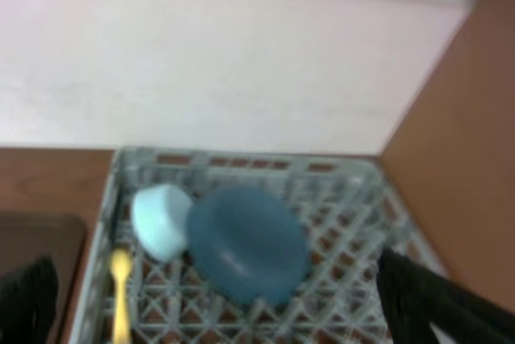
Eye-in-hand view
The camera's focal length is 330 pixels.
What's the forward offset of the blue plate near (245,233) from the fingertips along the tool axis? Roughly is fine. Tell me briefly. Estimated 302 mm.
How far must the jaws travel forward to reach the level of the white bowl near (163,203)? Roughly is fine. Tell me briefly. 328 mm along the approach axis.
Does the blue plate lie left or right of the jaws? Tell me briefly. Easy: right.
Compared with the jaws, is the white bowl on the left or the right? Tell me briefly. Left, as far as I can tell.
